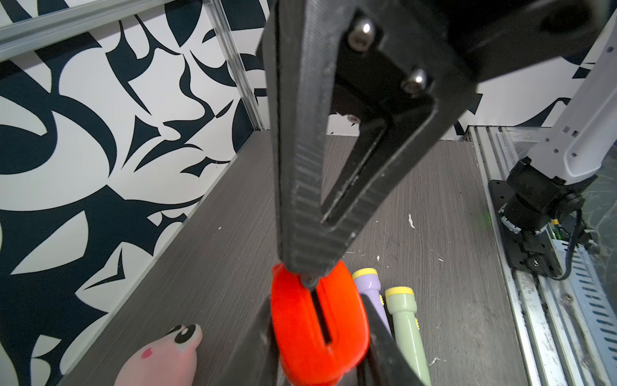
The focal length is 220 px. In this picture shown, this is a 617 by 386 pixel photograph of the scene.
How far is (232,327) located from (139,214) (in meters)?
0.332

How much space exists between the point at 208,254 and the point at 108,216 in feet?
0.678

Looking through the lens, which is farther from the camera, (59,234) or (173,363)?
(59,234)

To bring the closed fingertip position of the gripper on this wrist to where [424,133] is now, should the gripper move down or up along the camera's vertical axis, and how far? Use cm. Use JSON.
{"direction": "up", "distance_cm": 6.6}

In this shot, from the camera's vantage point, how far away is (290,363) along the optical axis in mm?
66

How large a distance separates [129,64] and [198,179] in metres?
0.300

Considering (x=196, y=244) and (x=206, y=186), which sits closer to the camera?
(x=196, y=244)

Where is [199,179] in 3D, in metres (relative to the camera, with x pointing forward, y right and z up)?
(0.658, -0.351, 0.017)

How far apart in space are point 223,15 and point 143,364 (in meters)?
0.796

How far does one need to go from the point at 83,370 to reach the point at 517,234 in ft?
2.730

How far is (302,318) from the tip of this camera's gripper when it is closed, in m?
0.026

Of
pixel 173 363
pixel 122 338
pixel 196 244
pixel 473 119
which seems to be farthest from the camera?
pixel 473 119

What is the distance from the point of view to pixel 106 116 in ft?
1.412

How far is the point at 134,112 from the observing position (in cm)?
47.9

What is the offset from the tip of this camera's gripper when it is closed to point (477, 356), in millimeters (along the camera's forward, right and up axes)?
(220, 238, -184)

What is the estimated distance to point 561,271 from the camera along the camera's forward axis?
1.174 ft

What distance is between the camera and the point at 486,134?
612mm

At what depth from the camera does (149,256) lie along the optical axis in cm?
52.8

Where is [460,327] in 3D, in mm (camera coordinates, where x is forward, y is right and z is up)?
(340, 230, -211)

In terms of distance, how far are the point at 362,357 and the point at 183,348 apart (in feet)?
1.226

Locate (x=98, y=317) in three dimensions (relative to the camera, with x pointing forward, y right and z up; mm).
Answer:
(436, -437, -251)

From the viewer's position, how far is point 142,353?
311mm

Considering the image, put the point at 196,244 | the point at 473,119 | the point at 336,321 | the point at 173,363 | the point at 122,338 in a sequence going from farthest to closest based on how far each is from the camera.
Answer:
the point at 473,119 > the point at 196,244 > the point at 122,338 > the point at 173,363 > the point at 336,321

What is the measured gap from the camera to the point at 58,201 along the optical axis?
0.374m

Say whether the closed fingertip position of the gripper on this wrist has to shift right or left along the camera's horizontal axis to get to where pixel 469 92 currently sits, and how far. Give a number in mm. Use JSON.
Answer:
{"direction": "right", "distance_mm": 49}

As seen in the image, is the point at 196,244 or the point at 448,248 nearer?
the point at 448,248

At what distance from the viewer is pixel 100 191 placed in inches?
16.90
